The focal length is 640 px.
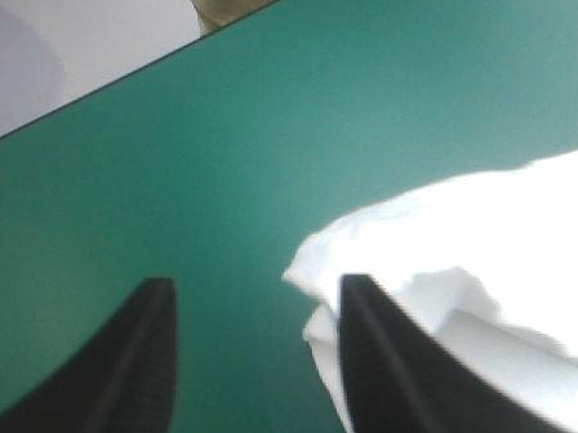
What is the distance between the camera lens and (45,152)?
0.341 meters

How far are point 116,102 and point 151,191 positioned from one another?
6.3 cm

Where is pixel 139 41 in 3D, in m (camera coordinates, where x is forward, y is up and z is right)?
(1.478, 0.418, -0.356)

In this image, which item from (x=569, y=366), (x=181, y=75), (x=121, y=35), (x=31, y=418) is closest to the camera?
(x=31, y=418)

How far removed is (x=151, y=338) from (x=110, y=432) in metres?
0.023

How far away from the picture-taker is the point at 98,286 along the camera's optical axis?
0.992 ft

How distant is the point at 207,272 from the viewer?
0.292 metres

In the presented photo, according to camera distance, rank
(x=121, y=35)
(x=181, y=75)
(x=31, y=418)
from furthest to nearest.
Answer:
(x=121, y=35), (x=181, y=75), (x=31, y=418)

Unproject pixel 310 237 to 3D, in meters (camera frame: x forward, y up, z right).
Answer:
(0.287, -0.009, 0.009)

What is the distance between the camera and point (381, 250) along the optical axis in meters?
0.271

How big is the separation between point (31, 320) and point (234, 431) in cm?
11.4

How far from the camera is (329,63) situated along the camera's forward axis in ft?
1.047

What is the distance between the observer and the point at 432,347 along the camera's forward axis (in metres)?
0.093

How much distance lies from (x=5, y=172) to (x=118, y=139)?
6.7cm

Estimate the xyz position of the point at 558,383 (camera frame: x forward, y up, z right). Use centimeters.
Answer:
(24.5, -5.9, 9.6)

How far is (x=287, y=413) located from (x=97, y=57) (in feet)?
4.565

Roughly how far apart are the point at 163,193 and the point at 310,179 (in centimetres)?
7.4

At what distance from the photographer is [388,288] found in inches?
10.41

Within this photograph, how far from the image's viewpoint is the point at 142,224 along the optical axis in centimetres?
30.9

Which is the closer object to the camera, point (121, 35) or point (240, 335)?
point (240, 335)

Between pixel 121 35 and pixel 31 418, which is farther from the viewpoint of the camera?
pixel 121 35

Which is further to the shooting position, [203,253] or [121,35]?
[121,35]

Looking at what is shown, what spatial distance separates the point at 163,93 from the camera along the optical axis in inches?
13.28
